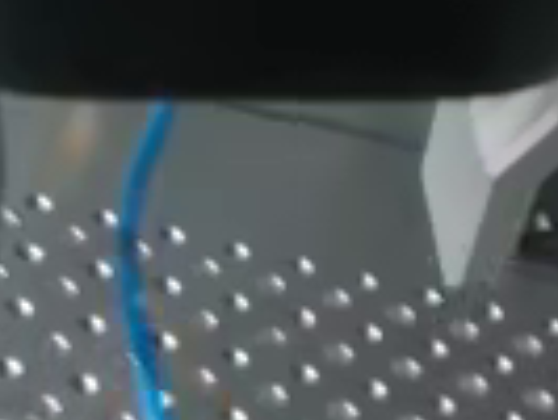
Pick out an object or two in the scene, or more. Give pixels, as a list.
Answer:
- thin blue cable [148, 388]

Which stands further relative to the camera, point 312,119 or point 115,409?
point 312,119

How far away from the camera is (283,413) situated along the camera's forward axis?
0.335 m

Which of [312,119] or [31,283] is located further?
[312,119]

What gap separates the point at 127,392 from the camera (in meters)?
0.321

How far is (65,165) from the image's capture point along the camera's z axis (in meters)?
0.371

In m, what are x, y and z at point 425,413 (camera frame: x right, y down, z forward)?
(0.039, 0.055, 0.353)

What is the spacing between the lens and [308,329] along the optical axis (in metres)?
0.359

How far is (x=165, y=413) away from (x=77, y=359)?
2.8cm

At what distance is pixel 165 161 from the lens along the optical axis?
1.268 feet

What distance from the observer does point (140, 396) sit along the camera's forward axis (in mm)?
321

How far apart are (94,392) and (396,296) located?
0.104m

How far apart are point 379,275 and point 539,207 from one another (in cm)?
7.0

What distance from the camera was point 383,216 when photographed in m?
0.404

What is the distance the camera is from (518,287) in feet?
1.318

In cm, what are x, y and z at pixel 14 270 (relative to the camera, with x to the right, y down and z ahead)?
(-7.0, 1.6, 33.6)

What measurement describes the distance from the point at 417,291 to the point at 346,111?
3.08 inches
